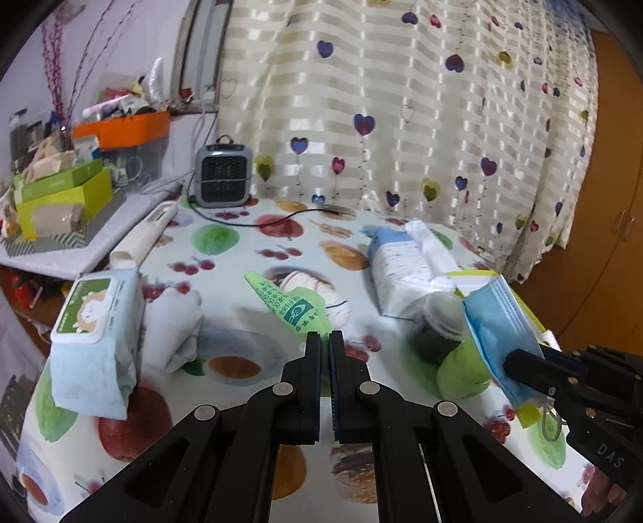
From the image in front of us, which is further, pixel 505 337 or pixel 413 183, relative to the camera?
pixel 413 183

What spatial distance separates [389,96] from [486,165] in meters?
0.419

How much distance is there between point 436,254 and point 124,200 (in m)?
0.690

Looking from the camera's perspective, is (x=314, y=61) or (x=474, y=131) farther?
(x=474, y=131)

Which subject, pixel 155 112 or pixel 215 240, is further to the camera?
pixel 155 112

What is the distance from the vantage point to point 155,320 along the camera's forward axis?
0.622 feet

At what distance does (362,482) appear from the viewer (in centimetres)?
14.1

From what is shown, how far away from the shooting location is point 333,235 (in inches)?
18.60

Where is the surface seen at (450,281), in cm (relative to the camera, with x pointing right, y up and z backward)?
(16.4, -2.4, -28.8)

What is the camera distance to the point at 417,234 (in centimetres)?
35.5

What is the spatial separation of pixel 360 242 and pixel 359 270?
0.091 meters

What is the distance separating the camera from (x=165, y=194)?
1.796 ft

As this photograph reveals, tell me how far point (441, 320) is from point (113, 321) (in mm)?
316

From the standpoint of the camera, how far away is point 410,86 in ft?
1.697

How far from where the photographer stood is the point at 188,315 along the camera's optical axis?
0.211 m

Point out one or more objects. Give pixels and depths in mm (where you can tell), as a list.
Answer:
- folded white cloth (176,327): 196 mm
- heart-print curtain (403,120): 573 mm
- cluttered side shelf (70,237)

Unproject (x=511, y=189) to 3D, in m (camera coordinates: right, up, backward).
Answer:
(0.705, 0.276, -0.706)

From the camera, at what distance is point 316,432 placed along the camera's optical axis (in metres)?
0.066
